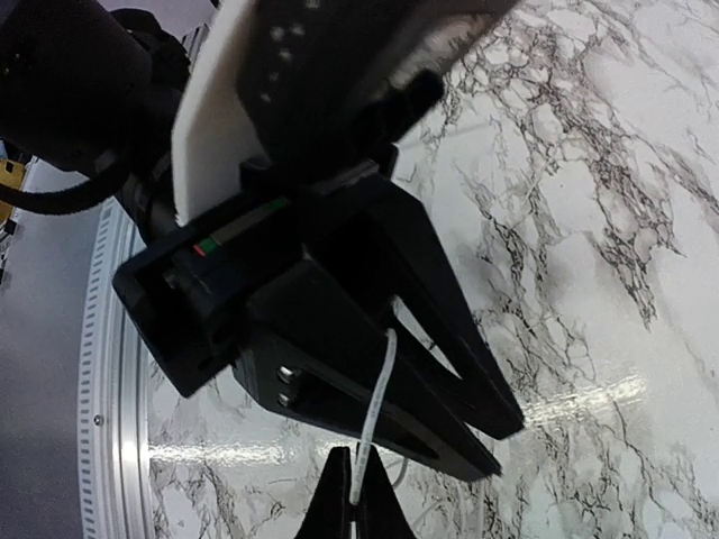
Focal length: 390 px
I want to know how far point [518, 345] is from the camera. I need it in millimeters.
211 millimetres
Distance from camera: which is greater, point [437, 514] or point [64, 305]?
point [64, 305]
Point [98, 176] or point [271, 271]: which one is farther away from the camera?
point [98, 176]
